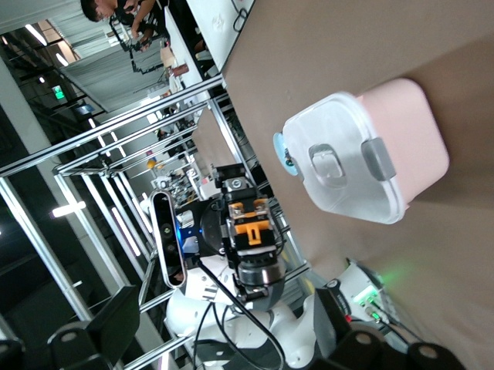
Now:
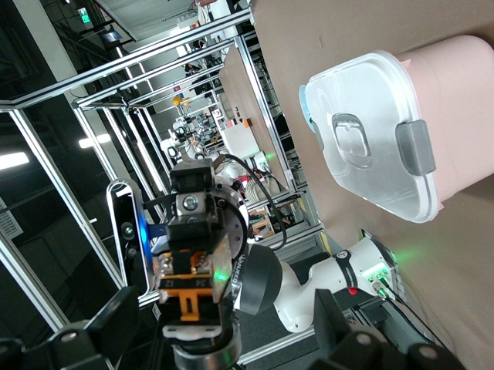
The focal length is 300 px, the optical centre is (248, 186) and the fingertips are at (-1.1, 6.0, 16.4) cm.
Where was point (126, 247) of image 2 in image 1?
[165, 245]
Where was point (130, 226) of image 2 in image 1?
[168, 226]
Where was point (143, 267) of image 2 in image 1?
[180, 261]
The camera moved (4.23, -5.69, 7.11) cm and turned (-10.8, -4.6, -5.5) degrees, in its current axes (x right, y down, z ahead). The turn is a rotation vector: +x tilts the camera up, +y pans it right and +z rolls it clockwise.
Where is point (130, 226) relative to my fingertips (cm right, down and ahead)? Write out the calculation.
Same point in image 1: (168, 226)
Lens distortion: small
Corrected for the turn = (168, 226) rotated by (10.8, 4.6, 5.5) degrees = (193, 163)
Disparity in x = 193 - 130 = 63 px
Pixels from centre = 193 - 248 = -55 px
Depth = (focal length · move right - pixels from centre · move ahead) / disparity = (300 · 4.23 - (-55) · 7.11) / 63 = (1269 - (-391.05)) / 63 = 1660.05 / 63 = 26.3 cm
Right of the camera = (x - centre x) · depth / focal length = (130 - 248) · 26.3 / 300 = -10.3 cm
Down from the camera = (y - centre y) · depth / focal length = (226 - 186) · 26.3 / 300 = 3.5 cm
Offset = (right, down, depth) - fingertips = (-10.3, 3.5, 26.3) - (-1.1, 6.0, 16.4) = (-9.2, -2.5, 9.9) cm
Is that point where the fingertips would close? no
